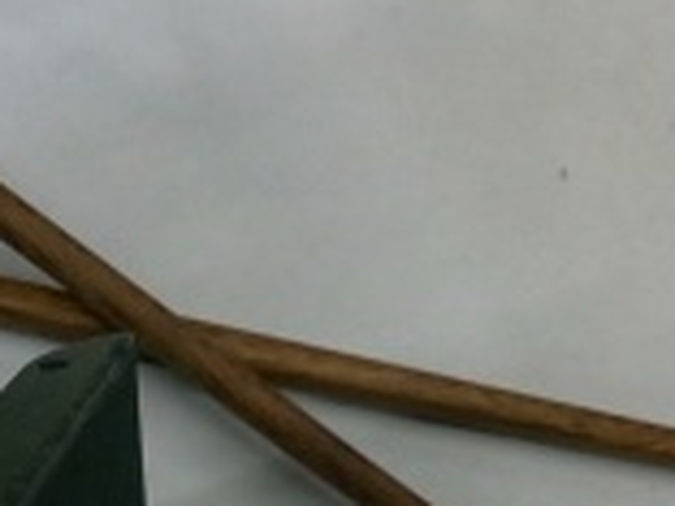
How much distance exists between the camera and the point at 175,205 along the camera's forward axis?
0.15m

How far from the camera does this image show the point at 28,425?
0.07 meters

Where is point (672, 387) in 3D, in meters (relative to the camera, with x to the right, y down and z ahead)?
(0.052, 0.021, 0.143)

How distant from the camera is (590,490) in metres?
0.13

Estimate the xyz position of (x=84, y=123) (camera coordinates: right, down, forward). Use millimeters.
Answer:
(-40, -20, 152)

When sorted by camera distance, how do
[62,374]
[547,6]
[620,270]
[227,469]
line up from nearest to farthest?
[62,374], [227,469], [620,270], [547,6]

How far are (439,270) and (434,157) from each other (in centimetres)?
2.1

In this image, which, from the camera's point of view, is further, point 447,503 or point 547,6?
point 547,6

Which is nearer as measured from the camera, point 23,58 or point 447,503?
point 447,503

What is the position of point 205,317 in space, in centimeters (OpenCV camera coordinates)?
(-1.9, 1.0, 13.9)

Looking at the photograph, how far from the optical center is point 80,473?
76 millimetres

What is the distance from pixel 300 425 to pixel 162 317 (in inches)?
0.99

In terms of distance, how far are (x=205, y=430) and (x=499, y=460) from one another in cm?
4.2

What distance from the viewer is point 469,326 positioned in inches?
5.66

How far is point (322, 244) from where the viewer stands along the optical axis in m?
0.15

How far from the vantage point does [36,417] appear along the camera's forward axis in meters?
0.08

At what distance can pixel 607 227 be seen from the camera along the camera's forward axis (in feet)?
0.51

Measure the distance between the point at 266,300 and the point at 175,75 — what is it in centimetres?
4.3

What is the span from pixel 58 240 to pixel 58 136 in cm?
2.0

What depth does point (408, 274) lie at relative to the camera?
0.15 m

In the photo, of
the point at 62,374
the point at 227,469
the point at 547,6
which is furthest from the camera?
the point at 547,6

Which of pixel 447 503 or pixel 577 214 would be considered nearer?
pixel 447 503
